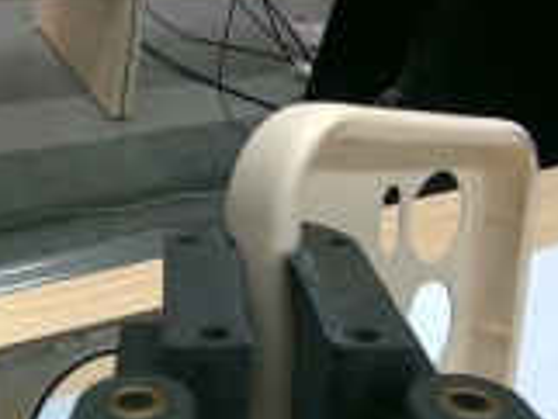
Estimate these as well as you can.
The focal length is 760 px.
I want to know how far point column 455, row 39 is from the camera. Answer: 1.51 m.
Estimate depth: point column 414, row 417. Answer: 0.07 m.
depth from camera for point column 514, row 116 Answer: 1.49 m.
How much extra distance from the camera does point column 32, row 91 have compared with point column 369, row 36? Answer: 0.28 m.
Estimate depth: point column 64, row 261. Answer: 1.42 m.
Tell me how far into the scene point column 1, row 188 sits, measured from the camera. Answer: 1.55 m.
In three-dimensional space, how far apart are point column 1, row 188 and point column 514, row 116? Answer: 1.04 m.
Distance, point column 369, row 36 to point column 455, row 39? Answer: 0.18 m.
